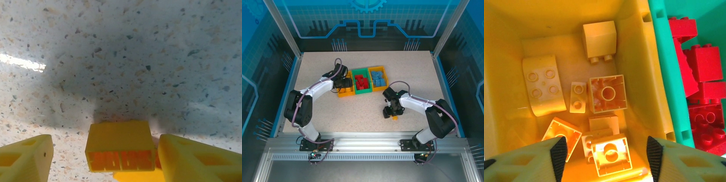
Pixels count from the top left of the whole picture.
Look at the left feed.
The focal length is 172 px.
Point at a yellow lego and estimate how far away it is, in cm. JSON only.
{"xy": [119, 145], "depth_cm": 7.9}
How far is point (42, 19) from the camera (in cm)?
7.8
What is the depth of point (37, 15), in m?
0.077
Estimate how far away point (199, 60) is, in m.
0.080
